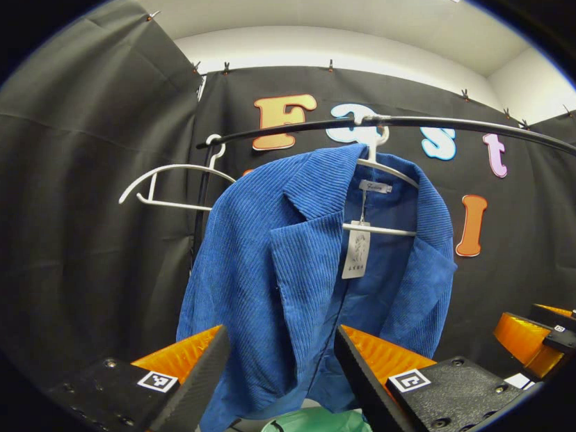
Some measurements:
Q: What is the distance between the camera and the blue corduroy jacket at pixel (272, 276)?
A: 22.6 cm.
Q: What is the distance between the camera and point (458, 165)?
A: 72.5 cm.
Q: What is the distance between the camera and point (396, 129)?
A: 78.6 cm.
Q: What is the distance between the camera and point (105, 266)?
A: 52.7 cm.
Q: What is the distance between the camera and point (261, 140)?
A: 86.0 cm.
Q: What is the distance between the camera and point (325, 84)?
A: 86.7 cm.
